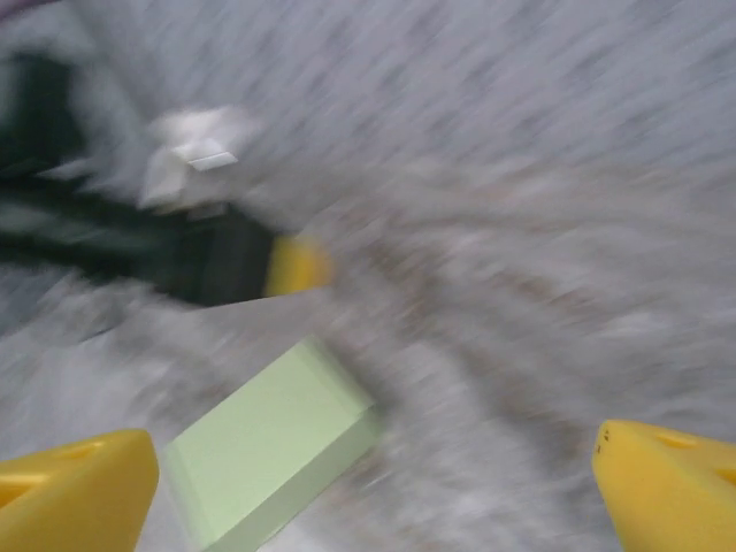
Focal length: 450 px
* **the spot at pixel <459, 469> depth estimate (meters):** 0.339
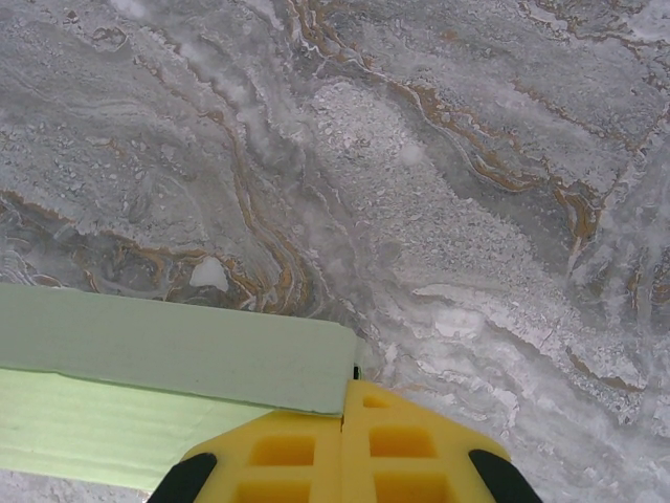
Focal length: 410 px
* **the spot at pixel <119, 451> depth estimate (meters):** 0.092
